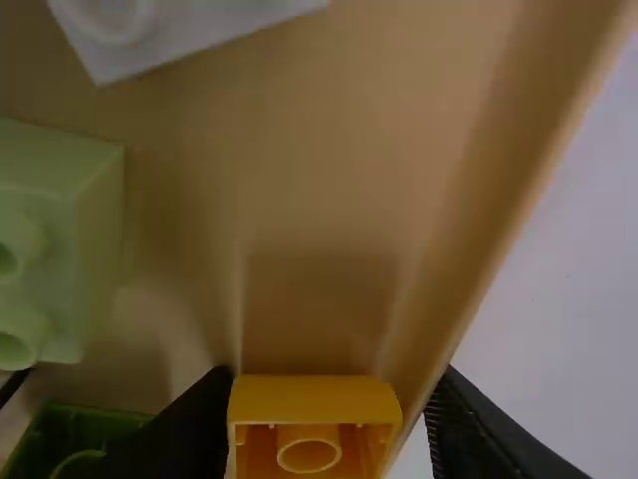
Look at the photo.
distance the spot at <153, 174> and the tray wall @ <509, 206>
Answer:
about 6.0 cm
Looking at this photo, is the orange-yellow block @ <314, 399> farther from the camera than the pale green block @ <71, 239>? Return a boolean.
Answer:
true
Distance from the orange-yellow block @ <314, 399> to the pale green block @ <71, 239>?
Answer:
about 4.8 cm
